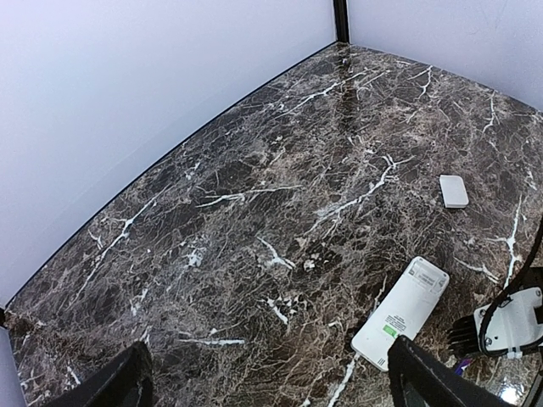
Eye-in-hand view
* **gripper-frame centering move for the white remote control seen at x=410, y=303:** 16 centimeters right / 13 centimeters down
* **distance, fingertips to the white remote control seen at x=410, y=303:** 25 centimeters
